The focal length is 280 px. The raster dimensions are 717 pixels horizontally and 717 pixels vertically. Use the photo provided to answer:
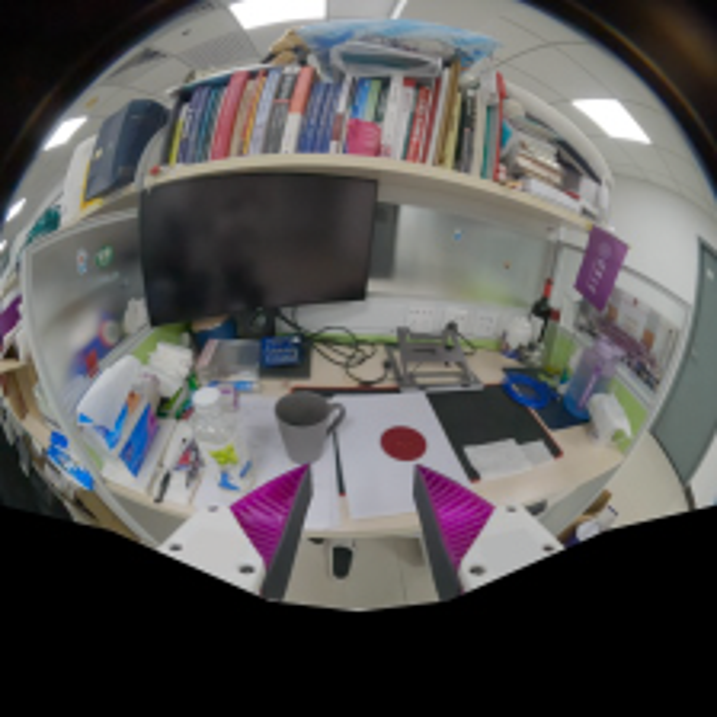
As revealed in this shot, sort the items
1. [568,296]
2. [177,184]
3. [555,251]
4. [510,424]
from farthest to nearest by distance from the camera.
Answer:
1. [555,251]
2. [568,296]
3. [510,424]
4. [177,184]

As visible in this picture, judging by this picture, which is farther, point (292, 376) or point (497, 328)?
point (497, 328)

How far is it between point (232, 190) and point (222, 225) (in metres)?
0.08

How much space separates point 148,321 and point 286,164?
1.500 ft

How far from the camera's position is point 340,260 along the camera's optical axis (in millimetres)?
651

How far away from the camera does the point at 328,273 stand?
657mm

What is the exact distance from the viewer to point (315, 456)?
43.6 cm

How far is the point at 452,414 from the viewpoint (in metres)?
0.58

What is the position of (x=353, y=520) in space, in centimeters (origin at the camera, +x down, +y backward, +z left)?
(23.8, -35.8, 1.0)

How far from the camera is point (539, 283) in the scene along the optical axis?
816mm

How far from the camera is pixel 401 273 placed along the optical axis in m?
0.77

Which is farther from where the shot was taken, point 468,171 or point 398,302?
point 398,302

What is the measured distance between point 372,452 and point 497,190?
0.56m

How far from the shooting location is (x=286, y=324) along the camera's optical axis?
2.644 feet

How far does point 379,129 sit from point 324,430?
1.749 feet

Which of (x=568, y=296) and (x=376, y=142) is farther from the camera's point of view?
(x=568, y=296)

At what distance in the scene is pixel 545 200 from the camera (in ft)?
1.45

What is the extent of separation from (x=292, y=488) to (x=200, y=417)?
0.795ft

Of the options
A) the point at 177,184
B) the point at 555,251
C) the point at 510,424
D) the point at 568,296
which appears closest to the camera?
the point at 177,184

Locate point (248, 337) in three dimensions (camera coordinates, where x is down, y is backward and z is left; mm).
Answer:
(-54, -744, 316)

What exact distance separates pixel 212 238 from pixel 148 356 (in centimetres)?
30.7

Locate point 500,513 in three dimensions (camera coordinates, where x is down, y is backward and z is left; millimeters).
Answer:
(61, -85, -54)

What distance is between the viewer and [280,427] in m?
0.40
